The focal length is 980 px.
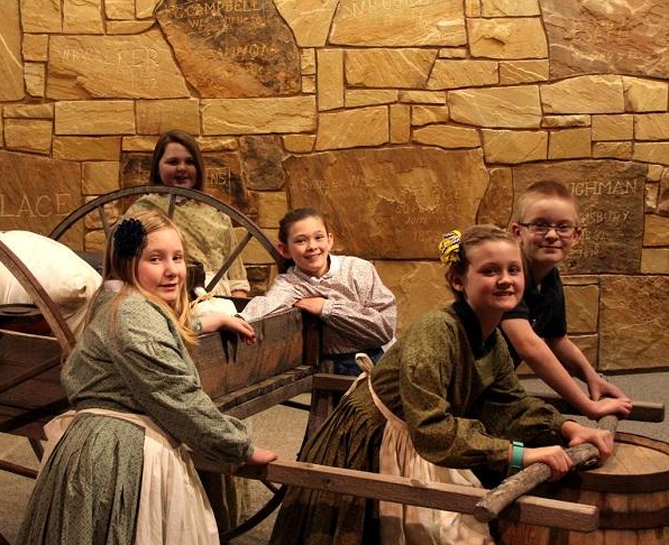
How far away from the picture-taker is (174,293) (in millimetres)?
1976

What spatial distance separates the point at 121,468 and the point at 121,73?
115 inches

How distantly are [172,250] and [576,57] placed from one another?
292cm

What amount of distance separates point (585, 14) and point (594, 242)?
40.1 inches

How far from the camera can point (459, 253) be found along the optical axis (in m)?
1.97

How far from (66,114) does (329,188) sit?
1236 mm

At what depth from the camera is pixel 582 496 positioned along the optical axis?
1.77 metres

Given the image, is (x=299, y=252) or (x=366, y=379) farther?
(x=299, y=252)

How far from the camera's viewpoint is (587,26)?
14.3 ft

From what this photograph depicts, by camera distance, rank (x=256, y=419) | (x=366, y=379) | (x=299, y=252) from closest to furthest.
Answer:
(x=366, y=379), (x=299, y=252), (x=256, y=419)

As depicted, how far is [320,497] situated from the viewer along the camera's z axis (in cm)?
205

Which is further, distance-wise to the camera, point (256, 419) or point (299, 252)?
point (256, 419)

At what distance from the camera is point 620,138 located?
14.5ft

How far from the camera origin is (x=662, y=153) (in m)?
4.43

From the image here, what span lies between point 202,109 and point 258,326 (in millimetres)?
2259

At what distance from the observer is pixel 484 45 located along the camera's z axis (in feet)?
14.3

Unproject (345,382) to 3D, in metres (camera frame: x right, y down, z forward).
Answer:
(0.03, 0.27, 2.42)

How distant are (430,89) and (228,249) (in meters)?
1.50

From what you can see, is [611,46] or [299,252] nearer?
[299,252]

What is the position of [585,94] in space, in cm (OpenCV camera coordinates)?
(112, -79, 437)

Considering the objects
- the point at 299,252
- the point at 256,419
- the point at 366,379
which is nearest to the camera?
the point at 366,379

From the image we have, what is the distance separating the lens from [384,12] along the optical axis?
4.34 meters

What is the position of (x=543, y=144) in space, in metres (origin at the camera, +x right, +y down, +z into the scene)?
(0.94, -0.58, 4.40)
